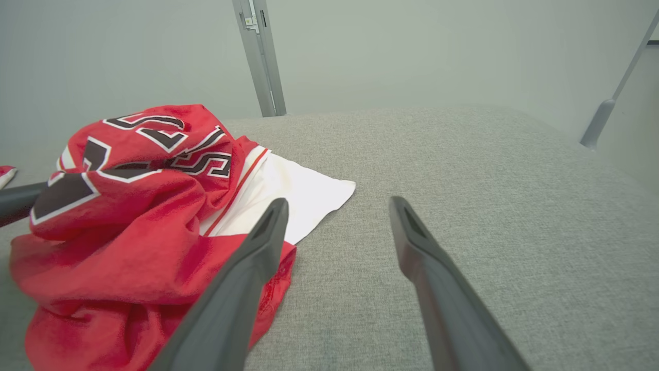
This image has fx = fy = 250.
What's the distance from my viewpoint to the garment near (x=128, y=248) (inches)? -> Maybe 6.1 in.
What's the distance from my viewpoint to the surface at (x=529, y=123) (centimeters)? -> 35.5 cm or so.
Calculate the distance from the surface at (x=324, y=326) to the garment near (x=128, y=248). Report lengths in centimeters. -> I'd say 13.1 cm.
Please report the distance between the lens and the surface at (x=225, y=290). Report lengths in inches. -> Estimated at 2.6 in.
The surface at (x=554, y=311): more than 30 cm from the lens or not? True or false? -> False
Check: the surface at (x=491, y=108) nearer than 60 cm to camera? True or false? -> True
